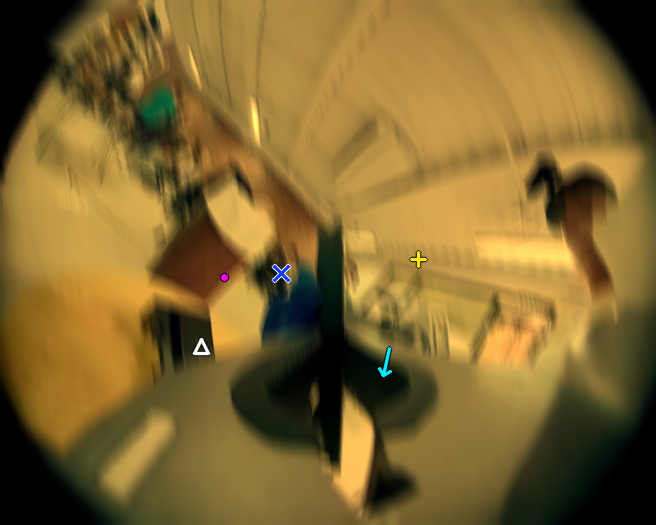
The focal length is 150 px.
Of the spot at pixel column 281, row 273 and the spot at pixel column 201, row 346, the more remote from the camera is the spot at pixel column 281, row 273.
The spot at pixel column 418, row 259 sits 9.9 feet from the camera.
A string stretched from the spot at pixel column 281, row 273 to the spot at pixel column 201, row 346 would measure 10.6 feet.
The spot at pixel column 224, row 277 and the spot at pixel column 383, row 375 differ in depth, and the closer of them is the spot at pixel column 383, row 375.
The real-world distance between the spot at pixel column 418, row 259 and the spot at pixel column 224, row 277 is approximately 10.9 feet.
